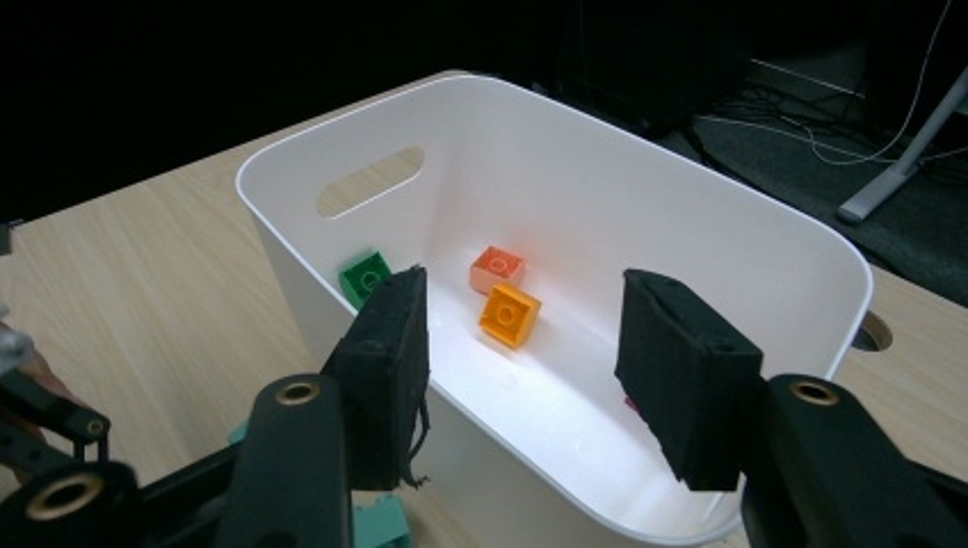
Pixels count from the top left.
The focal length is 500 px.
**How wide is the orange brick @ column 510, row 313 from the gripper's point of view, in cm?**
The orange brick @ column 510, row 313: about 3.5cm.

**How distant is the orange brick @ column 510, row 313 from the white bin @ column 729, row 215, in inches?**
That's roughly 5.9in.

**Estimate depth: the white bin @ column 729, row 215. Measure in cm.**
Somewhere near 25.2cm.

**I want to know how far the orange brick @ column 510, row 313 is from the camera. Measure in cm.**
Estimated at 34.1cm.

